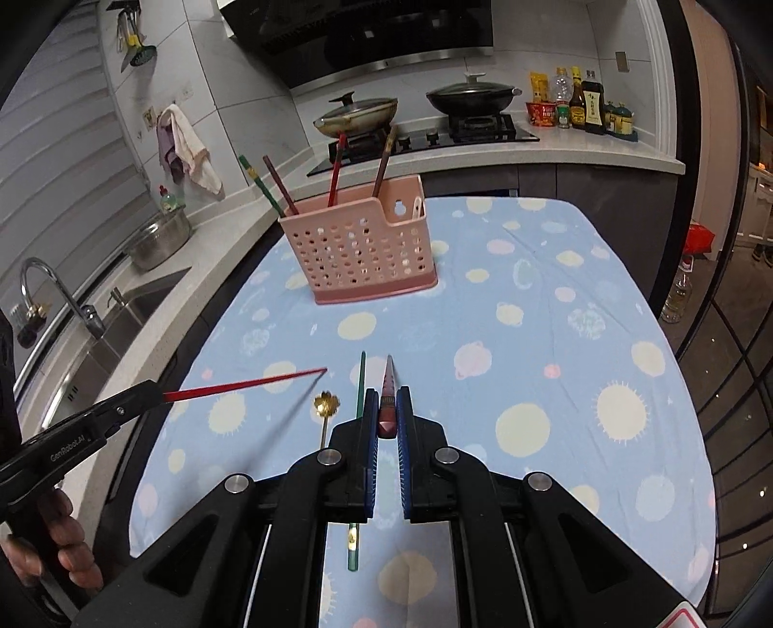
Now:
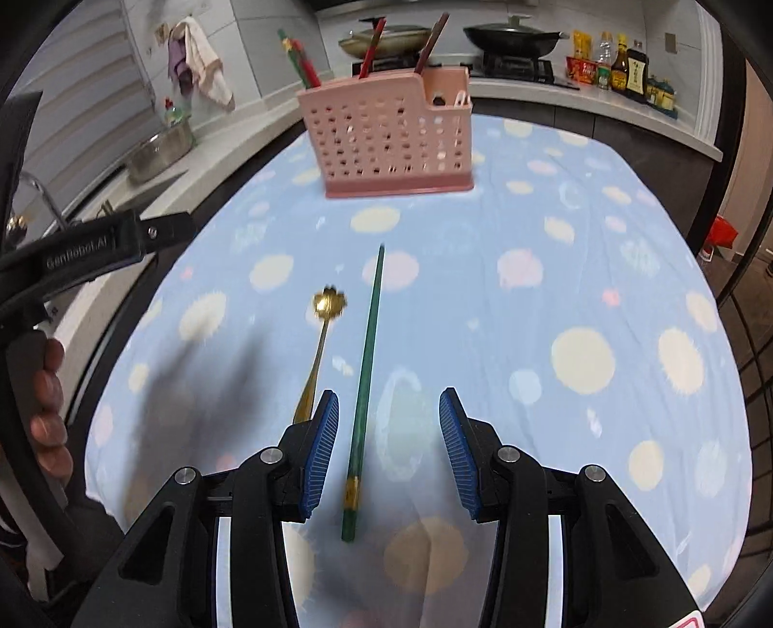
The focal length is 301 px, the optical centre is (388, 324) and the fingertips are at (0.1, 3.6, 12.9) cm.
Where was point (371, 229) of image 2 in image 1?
[354, 336]
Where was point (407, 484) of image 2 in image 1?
[390, 530]
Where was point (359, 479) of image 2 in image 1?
[357, 529]
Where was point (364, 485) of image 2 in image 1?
[360, 533]
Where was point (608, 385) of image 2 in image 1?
[544, 446]
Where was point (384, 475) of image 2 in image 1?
[374, 525]
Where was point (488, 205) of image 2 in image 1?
[450, 299]
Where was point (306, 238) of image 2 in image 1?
[303, 345]
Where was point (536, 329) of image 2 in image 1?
[484, 410]
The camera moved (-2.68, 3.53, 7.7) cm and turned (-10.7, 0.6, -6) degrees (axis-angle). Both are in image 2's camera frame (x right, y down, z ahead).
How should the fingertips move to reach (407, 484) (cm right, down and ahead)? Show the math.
Same point in image 1: (390, 530)
Lens distortion: too large to triangulate
Depth by eye ≈ 15.3 cm
Right of the camera ≈ 1.1 cm
Down from the camera ≈ 9.0 cm
From the fingertips = (right, down, depth) - fingertips = (1.1, 9.0, 15.3) - (0.1, 3.6, 12.9) = (1.0, 5.4, 2.4) cm
Is that point where the fingertips would close? no
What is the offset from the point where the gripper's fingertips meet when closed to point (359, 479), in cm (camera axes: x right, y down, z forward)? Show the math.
Same point in image 1: (357, 529)
Lens distortion: too large to triangulate
Depth by eye ≈ 15.7 cm
Right of the camera ≈ -1.7 cm
Down from the camera ≈ 9.0 cm
From the fingertips = (right, down, depth) - fingertips = (-1.7, 9.0, 15.7) - (0.1, 3.6, 12.9) = (-1.8, 5.4, 2.8) cm
Is that point where the fingertips would close? no
